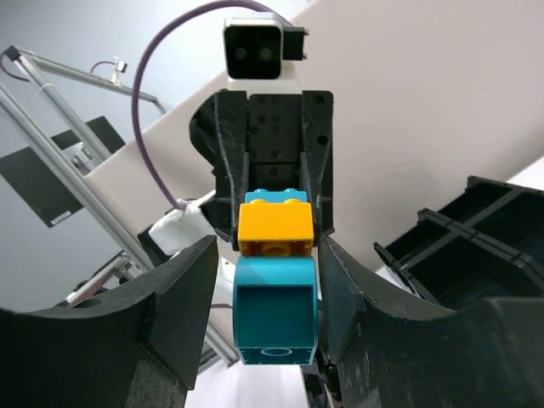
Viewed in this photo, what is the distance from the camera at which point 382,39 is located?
2.311ft

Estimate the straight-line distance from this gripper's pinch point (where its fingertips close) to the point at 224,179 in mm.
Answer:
99

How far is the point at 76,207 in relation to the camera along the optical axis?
2.902 feet

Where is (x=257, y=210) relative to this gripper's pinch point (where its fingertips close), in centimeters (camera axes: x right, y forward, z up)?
(-0.4, -0.2, 1.5)

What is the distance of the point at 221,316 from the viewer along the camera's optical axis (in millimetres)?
783

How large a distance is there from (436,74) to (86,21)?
82.87 inches

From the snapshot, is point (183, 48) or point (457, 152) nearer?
point (457, 152)

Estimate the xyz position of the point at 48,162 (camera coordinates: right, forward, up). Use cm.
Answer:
(-46.9, 67.1, 7.9)

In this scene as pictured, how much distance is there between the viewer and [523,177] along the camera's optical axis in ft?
2.275

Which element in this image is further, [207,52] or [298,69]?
[207,52]

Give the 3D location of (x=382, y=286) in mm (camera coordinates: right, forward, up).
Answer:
(28, 89, -23)

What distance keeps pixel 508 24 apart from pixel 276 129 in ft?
2.490

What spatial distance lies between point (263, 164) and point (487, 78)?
2.366 feet

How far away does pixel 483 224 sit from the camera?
20.89 inches

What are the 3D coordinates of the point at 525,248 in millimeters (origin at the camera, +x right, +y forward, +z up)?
(394, 527, -75)

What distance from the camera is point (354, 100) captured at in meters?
0.725

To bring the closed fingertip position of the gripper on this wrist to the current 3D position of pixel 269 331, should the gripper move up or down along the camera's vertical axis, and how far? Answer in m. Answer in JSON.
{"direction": "down", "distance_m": 0.030}

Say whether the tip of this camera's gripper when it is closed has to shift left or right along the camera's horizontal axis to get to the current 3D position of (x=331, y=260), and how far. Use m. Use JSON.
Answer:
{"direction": "right", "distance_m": 0.024}

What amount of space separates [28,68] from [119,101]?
1.220m

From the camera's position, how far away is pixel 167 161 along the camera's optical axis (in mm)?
714

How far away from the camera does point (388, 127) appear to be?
74.0 centimetres

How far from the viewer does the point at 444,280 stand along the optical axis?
0.549m

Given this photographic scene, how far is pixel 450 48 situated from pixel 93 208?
0.837 meters

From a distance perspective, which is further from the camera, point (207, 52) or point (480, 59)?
point (207, 52)

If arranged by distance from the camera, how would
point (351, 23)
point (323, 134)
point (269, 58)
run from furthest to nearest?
point (351, 23), point (269, 58), point (323, 134)

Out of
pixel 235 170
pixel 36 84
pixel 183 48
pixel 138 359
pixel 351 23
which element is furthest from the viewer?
pixel 183 48

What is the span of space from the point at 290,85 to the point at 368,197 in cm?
54.8
